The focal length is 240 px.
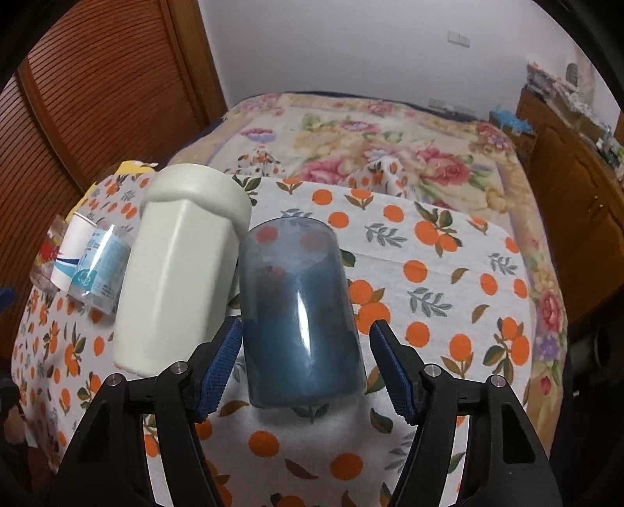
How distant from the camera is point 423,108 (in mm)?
915

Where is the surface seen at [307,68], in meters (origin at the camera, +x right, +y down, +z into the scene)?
(0.015, -1.523, 1.483)

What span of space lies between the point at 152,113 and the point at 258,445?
114.0 cm

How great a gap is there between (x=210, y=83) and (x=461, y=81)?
2065mm

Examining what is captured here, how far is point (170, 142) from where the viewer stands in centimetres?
88.4

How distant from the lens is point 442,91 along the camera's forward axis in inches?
50.70

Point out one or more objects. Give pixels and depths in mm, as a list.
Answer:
- blue cup [298, 316]: 107 mm
- cream cup [181, 281]: 118 mm

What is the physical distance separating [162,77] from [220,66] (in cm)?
129.4

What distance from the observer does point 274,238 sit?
0.128 m

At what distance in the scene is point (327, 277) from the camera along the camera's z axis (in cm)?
11.9

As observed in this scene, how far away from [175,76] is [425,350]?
129.4cm

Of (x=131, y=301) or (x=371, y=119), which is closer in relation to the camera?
(x=131, y=301)

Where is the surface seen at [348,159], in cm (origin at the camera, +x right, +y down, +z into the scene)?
(13.2, -30.5, 68.8)

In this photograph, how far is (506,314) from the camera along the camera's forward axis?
0.147 meters

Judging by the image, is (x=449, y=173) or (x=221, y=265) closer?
(x=221, y=265)

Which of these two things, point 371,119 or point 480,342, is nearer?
point 480,342

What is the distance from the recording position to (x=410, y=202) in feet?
0.719

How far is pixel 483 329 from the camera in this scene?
14.5 cm
